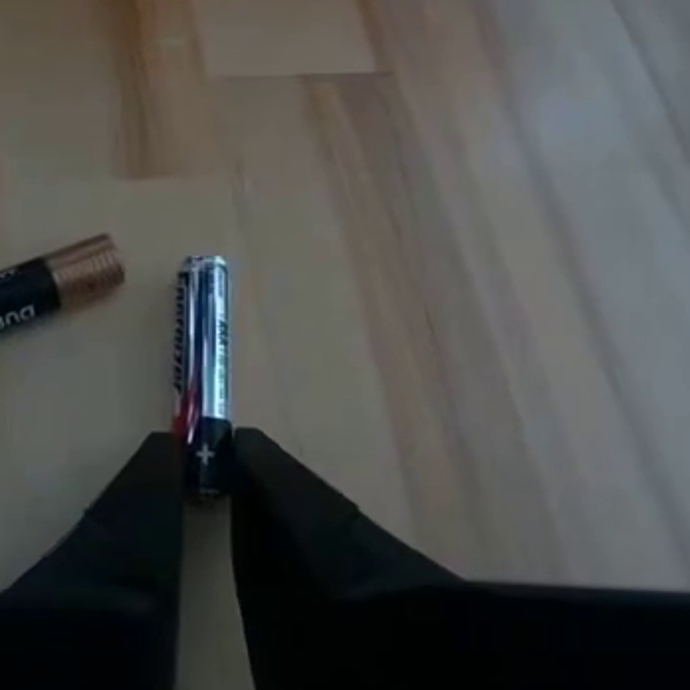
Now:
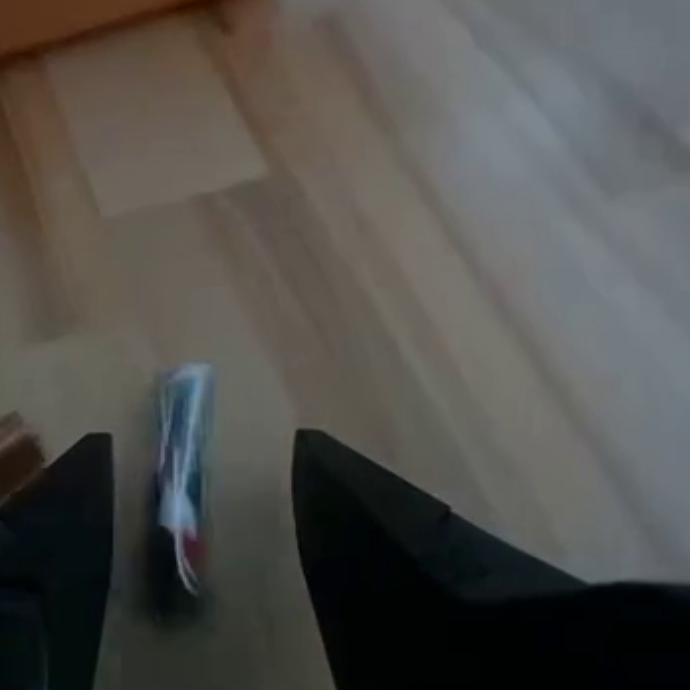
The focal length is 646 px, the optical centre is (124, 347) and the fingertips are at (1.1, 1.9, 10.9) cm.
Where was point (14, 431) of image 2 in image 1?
[106, 252]
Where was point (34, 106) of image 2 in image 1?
out of view
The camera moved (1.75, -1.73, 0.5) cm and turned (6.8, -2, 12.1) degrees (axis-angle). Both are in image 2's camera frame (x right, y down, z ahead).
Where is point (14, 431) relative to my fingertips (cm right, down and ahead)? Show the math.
In image 1: (106, 252)
Lens distortion: small
Without the rotation = (106, 252) rotated by (-6.8, 2, -12.1) degrees = (117, 332)
Parallax in x = 117 − 14 = 103 px
Pixels from centre = 117 − 124 = -7 px
Depth = (focal length × move right − pixels from centre × move ahead) / parallax = (646 × 1.75 − (-7) × 0.5) / 103 = (1130.5 − (-3.5)) / 103 = 1134 / 103 = 11.0 cm
Right of the camera = (x − centre x) × depth / focal length = (14 − 124) × 11.0 / 646 = -1.9 cm
Down from the camera = (y − centre y) × depth / focal length = (431 − 347) × 11.0 / 646 = 1.4 cm
From the fingertips = (right, down, depth) − fingertips = (-1.9, 1.4, 11.0) − (1.1, 1.9, 10.9) = (-3.0, -0.5, 0.1) cm
Between the fingers? maybe
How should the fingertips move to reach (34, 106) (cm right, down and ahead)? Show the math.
In image 1: out of view, so can't triangulate
Estimated depth ≈ 16.4 cm
Right of the camera = (x − centre x) × depth / focal length = (34 − 124) × 16.4 / 646 = -2.3 cm
Down from the camera = (y − centre y) × depth / focal length = (106 − 347) × 16.4 / 646 = -6.1 cm
From the fingertips = (right, down, depth) − fingertips = (-2.3, -6.1, 16.4) − (1.1, 1.9, 10.9) = (-3.4, -8.0, 5.5) cm
Between the fingers? no
